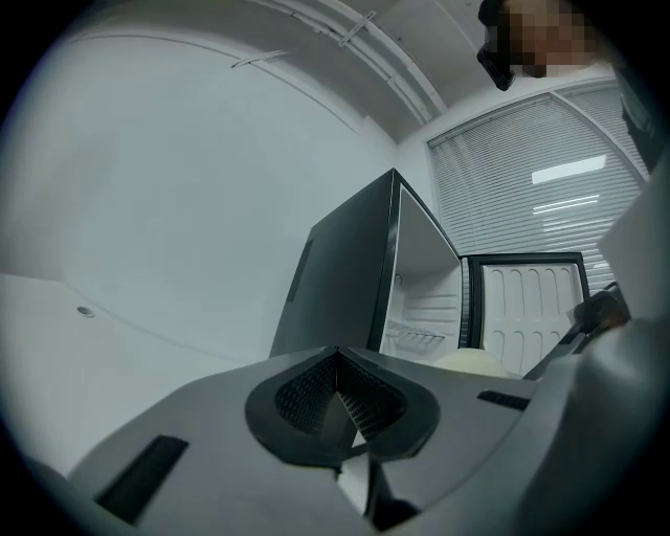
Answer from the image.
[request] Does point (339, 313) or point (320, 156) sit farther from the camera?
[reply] point (320, 156)
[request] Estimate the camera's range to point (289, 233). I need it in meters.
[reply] 0.533
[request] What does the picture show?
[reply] A fisheye view past a gripper shows an open dark fridge with a white interior, near a window with blinds, with a person partly visible at the upper right.
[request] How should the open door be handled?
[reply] Push it gently by its outer edge and keep the gripper clear of the hinge side.
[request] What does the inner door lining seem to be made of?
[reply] It seems to be made of molded white plastic.
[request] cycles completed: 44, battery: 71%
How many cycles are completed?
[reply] 44 cycles
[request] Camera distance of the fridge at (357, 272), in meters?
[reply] 0.233
